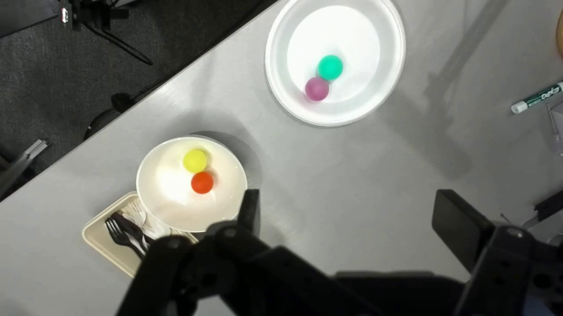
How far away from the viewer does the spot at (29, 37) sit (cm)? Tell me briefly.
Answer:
116.9 cm from the camera.
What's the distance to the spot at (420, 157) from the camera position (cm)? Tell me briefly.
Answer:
I'd estimate 62.1 cm.
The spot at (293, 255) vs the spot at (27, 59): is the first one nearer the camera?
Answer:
Yes.
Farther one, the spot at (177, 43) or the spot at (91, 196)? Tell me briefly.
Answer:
The spot at (177, 43) is the more distant one.
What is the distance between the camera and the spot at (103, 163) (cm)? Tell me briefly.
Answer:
The camera is 57.3 cm from the spot at (103, 163).
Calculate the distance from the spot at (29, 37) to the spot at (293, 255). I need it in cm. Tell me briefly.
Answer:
Roughly 148.9 cm.
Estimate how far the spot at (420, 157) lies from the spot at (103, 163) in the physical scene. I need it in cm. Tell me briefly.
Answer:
58.6 cm or so.
